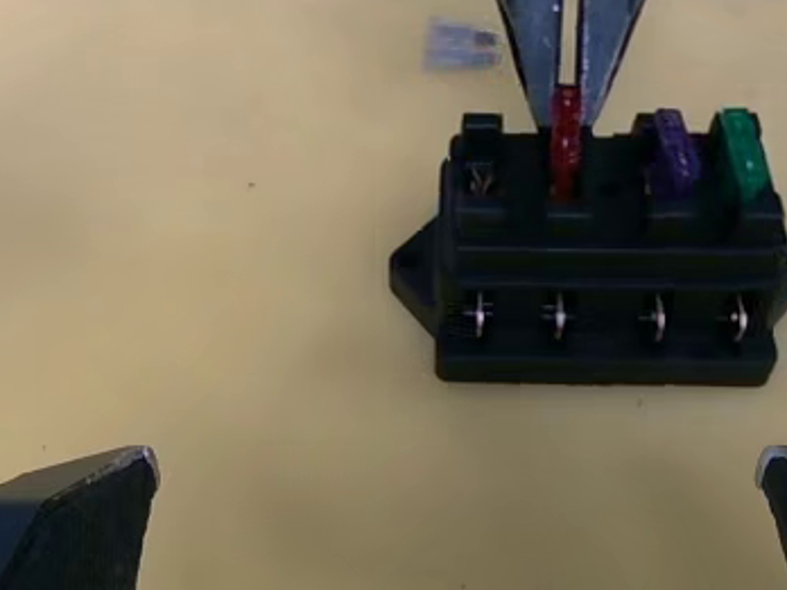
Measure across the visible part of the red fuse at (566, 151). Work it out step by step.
Real span: about 2.0 cm
Edge pixels: (566, 87), (566, 197)
Span in the image = 197 - 87 = 110 px
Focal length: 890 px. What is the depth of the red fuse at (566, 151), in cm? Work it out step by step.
Depth = focal length * real span / span in the image = 890 * 2.0 / 110 = 16.2 cm
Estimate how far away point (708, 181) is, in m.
0.153
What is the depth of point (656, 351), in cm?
15.7
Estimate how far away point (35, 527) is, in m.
0.070
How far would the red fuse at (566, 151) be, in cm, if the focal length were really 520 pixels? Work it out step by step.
Depth = focal length * real span / span in the image = 520 * 2.0 / 110 = 9.5 cm
